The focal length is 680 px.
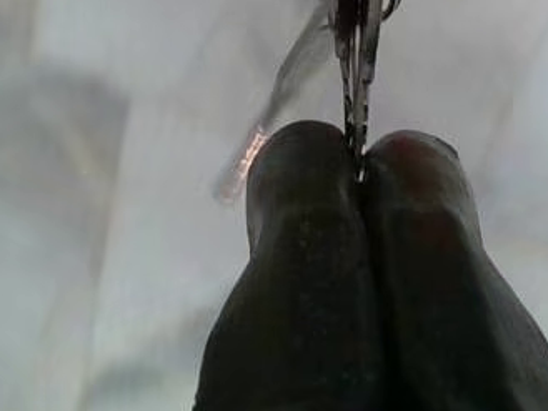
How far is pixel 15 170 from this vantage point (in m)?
0.80

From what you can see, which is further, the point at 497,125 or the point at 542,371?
the point at 497,125

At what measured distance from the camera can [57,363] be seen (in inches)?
30.60

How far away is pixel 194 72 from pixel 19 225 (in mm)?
270

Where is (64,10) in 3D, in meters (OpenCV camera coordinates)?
(-0.249, -0.231, 0.793)

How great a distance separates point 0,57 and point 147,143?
0.22m

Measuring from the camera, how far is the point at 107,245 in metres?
0.76

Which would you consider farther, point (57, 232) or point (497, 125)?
point (57, 232)

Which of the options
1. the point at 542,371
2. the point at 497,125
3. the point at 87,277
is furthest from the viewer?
the point at 87,277

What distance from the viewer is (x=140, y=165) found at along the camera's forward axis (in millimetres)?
754

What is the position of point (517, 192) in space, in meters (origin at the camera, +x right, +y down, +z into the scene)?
(0.245, -0.014, 0.675)

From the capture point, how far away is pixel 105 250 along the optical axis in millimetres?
763

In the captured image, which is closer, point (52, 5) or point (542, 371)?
point (542, 371)

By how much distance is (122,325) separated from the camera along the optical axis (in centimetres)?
75.7

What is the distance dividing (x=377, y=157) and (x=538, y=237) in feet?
2.08

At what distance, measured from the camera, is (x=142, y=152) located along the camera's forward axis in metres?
0.75

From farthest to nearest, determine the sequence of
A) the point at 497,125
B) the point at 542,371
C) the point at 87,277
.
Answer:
the point at 87,277 > the point at 497,125 > the point at 542,371

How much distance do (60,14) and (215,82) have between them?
0.711 feet

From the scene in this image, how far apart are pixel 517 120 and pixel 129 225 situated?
429mm

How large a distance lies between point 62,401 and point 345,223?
772 millimetres

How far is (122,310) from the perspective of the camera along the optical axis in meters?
0.76

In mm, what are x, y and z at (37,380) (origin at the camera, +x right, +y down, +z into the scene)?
(-263, 193, 785)

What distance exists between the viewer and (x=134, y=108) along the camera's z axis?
0.76 m
